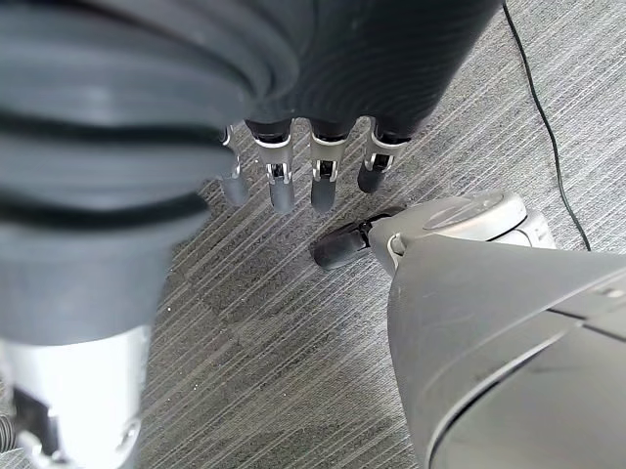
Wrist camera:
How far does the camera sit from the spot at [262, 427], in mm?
It's roughly 647 millimetres from the lens.
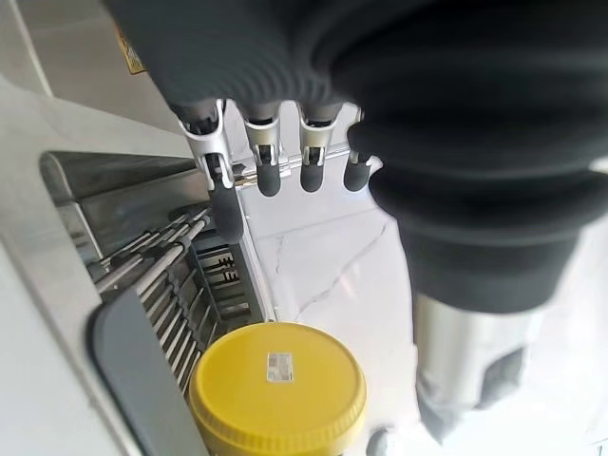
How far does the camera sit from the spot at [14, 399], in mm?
It's roughly 70 millimetres from the lens.
